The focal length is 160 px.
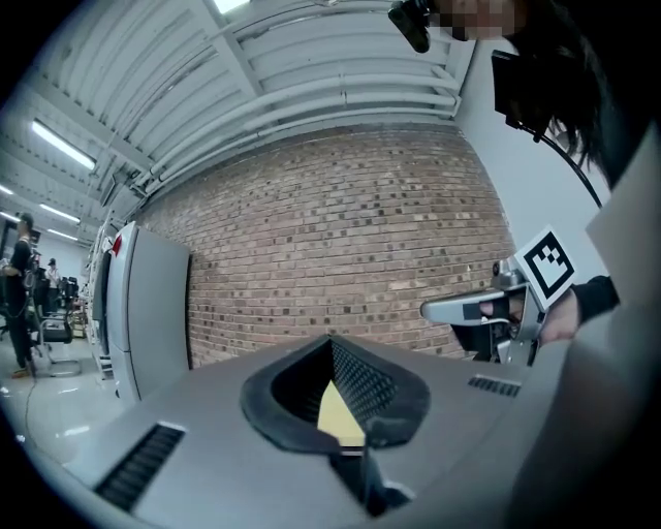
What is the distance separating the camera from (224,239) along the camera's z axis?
1.140 metres

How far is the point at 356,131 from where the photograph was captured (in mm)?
1151

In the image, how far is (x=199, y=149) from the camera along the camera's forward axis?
1.134 metres

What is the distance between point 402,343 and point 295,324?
0.639m

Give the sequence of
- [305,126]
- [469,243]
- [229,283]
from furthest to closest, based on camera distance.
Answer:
[305,126]
[229,283]
[469,243]

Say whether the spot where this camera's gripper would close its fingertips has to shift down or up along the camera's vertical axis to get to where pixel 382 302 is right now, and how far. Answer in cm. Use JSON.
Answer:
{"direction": "down", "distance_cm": 18.2}

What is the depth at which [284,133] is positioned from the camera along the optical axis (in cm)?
127.0

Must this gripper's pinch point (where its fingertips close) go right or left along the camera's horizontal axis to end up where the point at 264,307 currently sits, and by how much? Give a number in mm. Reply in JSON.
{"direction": "left", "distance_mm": 420}

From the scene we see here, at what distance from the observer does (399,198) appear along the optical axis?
37.82 inches

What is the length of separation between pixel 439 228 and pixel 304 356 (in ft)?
3.663

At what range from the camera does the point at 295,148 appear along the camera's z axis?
1.218m

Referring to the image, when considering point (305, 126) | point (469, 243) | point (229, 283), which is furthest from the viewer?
point (305, 126)

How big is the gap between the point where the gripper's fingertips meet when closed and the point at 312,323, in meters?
0.855

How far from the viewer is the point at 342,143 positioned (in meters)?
1.143

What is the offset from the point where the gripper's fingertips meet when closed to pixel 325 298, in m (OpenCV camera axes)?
(-0.019, 0.166, 0.804)

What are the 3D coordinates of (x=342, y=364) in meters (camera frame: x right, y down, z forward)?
(0.009, 0.066, 0.089)

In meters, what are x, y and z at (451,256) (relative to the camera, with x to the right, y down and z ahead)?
(0.776, -0.028, 0.828)

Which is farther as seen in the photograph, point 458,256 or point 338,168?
point 338,168

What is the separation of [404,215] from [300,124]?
1.213 metres

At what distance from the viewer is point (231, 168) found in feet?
4.341

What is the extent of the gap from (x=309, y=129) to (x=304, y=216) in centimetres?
99.0

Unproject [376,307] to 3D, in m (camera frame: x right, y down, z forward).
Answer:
(0.280, 0.265, 0.855)

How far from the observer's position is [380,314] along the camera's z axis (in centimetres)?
84.2

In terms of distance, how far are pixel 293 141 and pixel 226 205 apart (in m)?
0.863

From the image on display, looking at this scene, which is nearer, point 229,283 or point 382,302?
point 382,302

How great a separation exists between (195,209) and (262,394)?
1.947 metres

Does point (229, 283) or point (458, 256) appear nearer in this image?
point (458, 256)
